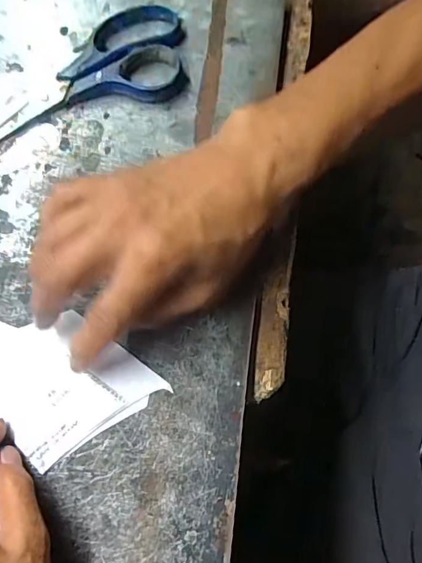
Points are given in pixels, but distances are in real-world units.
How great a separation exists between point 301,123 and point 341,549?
1.330 feet

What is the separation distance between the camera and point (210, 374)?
11.23 inches

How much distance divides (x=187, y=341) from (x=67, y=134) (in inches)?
7.02

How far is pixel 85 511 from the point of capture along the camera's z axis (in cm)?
25.1

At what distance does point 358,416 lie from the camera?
48.5 centimetres

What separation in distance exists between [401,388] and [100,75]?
1.281 feet

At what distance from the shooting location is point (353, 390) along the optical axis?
49.2 centimetres

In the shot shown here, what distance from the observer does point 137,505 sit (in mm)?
253

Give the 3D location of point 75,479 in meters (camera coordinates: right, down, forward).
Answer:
(-0.084, 0.124, 0.259)

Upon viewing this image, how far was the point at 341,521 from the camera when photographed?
45.4 cm

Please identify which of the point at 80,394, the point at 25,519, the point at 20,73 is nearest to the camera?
the point at 25,519

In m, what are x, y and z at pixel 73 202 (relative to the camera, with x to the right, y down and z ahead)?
(-0.076, -0.036, 0.263)

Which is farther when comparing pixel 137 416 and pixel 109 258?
pixel 137 416

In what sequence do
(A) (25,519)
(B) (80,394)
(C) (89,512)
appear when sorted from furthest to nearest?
(B) (80,394) → (C) (89,512) → (A) (25,519)

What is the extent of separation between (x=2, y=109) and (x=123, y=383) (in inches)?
8.93

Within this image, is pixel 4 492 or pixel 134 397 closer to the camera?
pixel 4 492

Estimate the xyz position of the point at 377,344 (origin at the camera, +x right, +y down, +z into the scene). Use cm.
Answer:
(17.2, 7.6, 49.3)

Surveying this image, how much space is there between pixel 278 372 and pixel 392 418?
9.83 inches

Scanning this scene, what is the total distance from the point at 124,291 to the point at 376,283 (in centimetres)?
34.5

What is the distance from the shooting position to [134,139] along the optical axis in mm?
358

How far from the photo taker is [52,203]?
266mm

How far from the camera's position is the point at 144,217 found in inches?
9.48
